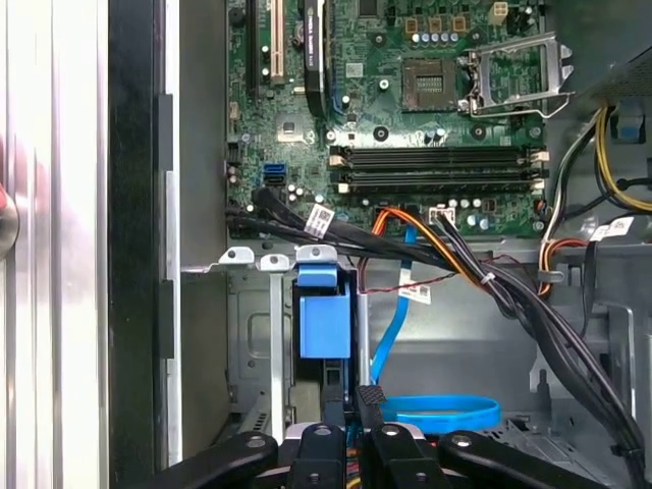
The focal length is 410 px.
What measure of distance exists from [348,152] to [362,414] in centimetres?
21.1

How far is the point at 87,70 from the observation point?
34.7 cm

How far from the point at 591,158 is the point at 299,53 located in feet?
0.805

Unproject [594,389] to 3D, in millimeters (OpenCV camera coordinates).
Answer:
(136, 71, 201)

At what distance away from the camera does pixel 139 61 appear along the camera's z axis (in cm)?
16.1

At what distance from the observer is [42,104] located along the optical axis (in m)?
0.347

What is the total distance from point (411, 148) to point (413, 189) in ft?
0.115

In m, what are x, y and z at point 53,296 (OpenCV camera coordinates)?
(-0.232, 0.041, 0.345)

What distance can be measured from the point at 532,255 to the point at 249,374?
0.245 meters

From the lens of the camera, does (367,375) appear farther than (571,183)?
No

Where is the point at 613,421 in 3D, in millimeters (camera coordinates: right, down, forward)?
(142, 84, 196)

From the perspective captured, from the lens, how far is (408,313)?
329mm

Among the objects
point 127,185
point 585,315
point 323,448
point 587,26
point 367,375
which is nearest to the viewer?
point 323,448

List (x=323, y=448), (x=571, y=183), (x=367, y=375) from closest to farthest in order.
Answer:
(x=323, y=448) < (x=367, y=375) < (x=571, y=183)

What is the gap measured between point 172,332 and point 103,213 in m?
0.230

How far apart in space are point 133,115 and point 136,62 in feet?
0.071

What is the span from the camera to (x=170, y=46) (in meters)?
0.168

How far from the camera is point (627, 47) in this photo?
0.233 meters

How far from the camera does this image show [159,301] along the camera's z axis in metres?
0.163

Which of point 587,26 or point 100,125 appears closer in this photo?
point 587,26

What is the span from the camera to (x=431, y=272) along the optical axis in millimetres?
322

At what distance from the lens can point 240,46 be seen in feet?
1.054

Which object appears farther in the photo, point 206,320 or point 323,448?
point 206,320
